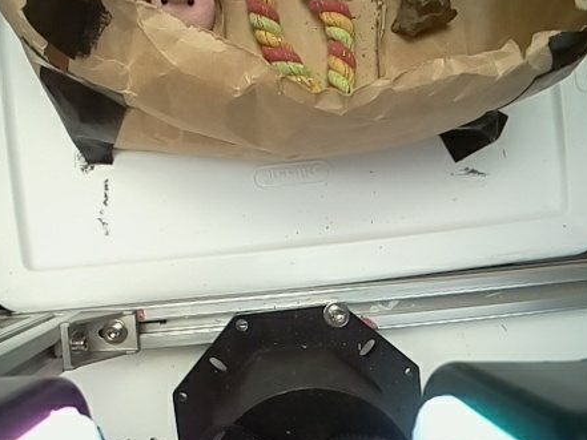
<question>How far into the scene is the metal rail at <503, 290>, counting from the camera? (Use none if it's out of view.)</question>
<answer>About 30 cm</answer>
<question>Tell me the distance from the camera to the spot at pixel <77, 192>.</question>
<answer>About 28 cm</answer>
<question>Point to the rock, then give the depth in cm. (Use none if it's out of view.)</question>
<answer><423, 3>, 27 cm</answer>
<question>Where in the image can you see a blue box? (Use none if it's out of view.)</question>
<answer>none</answer>
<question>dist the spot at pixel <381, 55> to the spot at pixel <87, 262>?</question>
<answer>About 23 cm</answer>
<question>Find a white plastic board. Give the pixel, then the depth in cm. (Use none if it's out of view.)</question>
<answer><302, 218>, 29 cm</answer>
